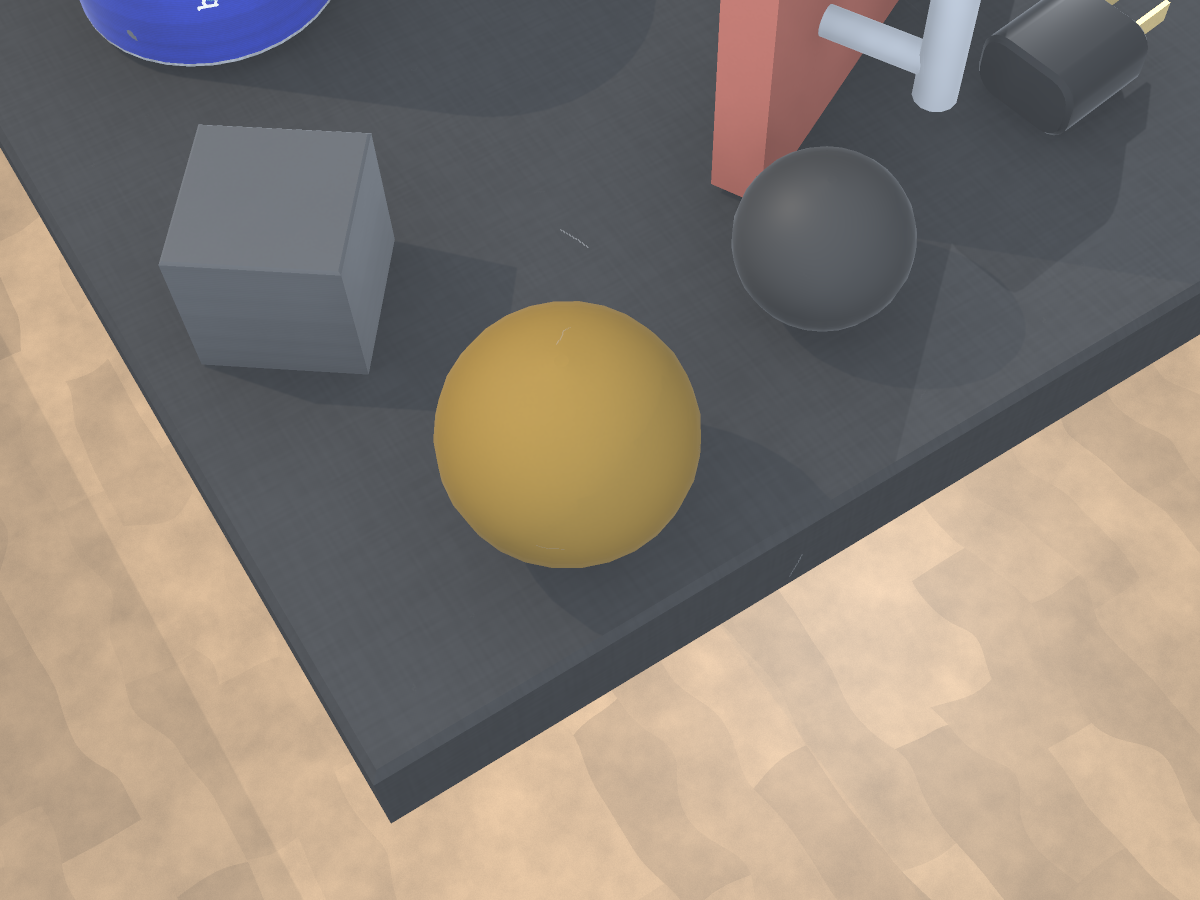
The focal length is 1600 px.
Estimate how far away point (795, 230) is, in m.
0.354
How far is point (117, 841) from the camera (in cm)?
124.2
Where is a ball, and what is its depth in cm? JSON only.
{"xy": [824, 238], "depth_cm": 35.3}
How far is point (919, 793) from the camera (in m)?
1.245
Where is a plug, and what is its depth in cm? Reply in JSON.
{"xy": [1065, 59], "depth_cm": 40.2}
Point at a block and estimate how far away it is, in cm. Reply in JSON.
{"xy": [280, 248], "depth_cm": 35.2}
